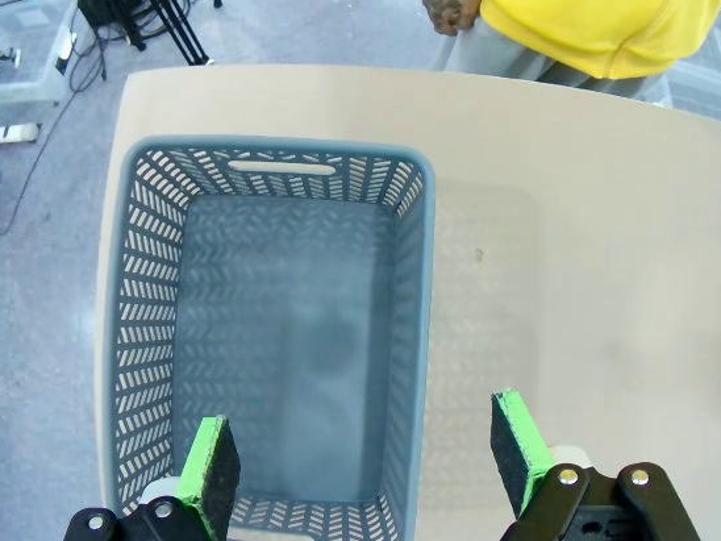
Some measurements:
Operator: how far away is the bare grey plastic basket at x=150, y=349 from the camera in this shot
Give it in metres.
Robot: around 0.369 metres
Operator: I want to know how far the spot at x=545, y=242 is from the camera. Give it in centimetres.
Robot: around 44.2 centimetres
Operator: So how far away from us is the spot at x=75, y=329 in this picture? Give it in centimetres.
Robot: around 128.9 centimetres
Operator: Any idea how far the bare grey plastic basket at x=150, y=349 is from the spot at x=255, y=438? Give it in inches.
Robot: around 5.0 inches
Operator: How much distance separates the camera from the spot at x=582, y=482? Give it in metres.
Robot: around 0.089 metres
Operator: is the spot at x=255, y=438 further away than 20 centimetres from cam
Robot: yes
